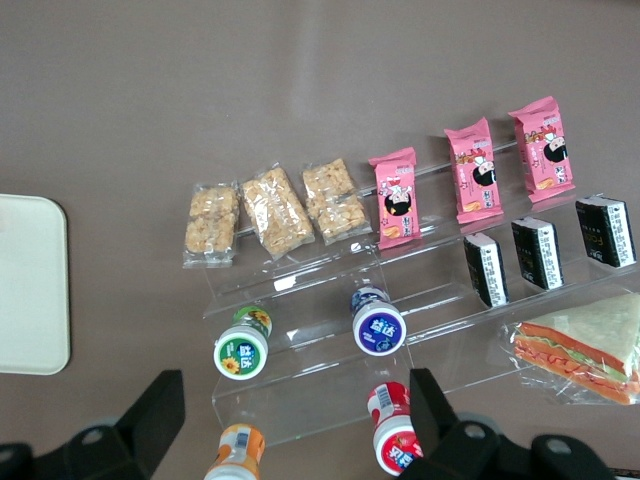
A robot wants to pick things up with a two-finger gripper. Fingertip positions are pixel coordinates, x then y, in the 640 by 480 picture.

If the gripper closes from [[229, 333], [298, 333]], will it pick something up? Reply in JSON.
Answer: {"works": false, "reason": "finger_hits_object"}

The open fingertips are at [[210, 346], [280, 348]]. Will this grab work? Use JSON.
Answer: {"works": true}

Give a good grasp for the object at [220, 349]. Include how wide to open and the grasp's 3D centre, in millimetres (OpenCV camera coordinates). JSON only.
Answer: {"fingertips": [[212, 331], [276, 357]], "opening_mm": 77, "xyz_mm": [-90, 116, 431]}

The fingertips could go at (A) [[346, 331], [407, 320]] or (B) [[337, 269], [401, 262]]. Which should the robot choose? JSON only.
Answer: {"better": "A", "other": "misses"}

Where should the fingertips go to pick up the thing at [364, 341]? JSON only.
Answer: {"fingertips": [[344, 335], [407, 309]]}

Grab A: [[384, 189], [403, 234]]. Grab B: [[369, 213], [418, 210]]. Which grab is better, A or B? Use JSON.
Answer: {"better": "B", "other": "too_narrow"}

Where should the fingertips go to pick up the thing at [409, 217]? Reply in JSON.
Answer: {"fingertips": [[367, 206], [418, 200]]}

